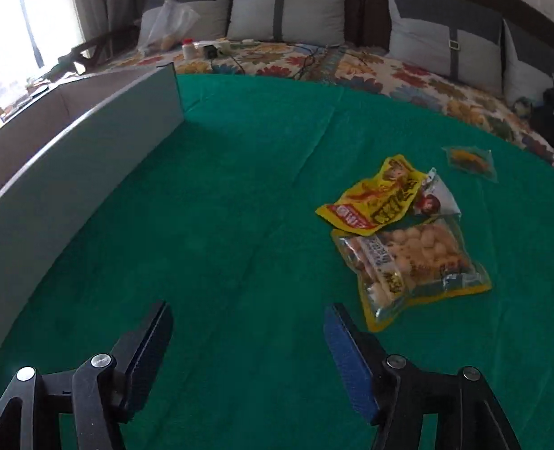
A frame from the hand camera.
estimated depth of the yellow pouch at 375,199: 264 millimeters
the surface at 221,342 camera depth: 185 millimeters
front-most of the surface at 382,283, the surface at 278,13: the surface at 382,283
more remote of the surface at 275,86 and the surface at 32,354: the surface at 275,86
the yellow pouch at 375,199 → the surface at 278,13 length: 1160 millimeters
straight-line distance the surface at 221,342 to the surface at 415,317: 153 millimeters
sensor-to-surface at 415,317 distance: 194 millimeters
